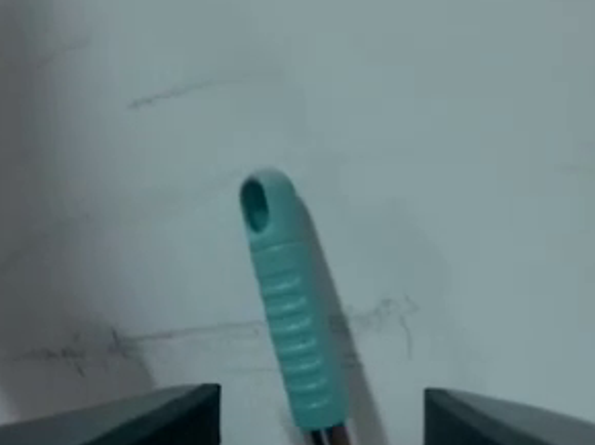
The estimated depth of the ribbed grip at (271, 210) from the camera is 4.2 in.
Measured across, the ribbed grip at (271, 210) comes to 0.8 in.
